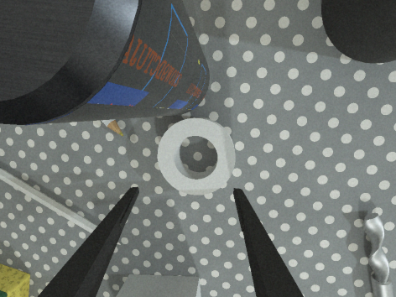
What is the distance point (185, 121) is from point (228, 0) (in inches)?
3.43

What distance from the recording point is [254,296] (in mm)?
185

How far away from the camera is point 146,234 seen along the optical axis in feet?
0.620

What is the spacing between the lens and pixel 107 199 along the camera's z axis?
7.40 inches

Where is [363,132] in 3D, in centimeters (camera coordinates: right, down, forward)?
(11.8, -1.0, 15.2)

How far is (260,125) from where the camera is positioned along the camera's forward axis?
0.160 metres

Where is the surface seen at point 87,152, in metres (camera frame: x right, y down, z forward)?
(-0.096, 0.004, 0.183)

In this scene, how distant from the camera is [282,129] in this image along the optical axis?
0.159 meters

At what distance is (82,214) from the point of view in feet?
0.637

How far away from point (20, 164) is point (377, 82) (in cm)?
29.5

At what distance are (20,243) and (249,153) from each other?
0.244 meters

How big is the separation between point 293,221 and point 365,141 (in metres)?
0.079

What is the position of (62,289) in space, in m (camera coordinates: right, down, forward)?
(-0.051, 0.054, 0.077)

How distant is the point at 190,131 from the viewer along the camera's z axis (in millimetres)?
149

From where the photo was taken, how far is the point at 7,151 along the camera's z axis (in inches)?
7.62

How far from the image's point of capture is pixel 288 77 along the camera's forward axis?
15.2cm
